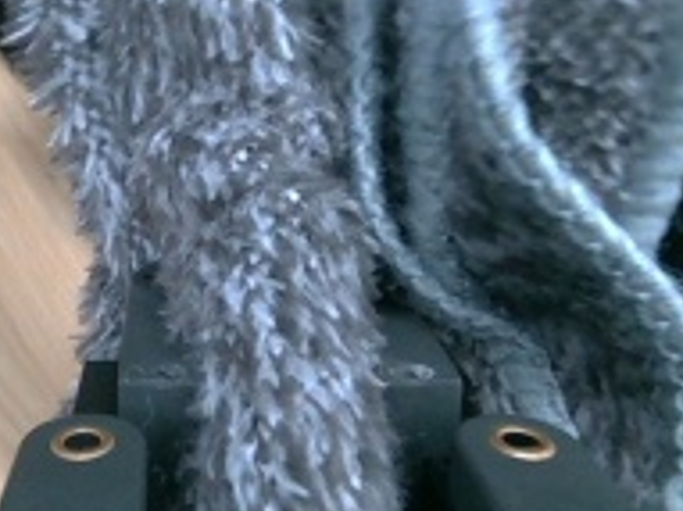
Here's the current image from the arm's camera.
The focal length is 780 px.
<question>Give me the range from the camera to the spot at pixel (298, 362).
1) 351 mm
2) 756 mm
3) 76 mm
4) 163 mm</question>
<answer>3)</answer>
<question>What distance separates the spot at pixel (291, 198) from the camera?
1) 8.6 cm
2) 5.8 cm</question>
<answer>1)</answer>
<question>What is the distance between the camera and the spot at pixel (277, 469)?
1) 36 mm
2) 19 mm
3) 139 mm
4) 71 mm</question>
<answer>4)</answer>
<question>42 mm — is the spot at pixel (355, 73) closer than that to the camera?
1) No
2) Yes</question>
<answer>1)</answer>
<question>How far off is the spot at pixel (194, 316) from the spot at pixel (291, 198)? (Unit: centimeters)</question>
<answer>1.7 cm</answer>
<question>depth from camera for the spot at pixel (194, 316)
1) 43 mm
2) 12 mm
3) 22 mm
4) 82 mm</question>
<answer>4)</answer>
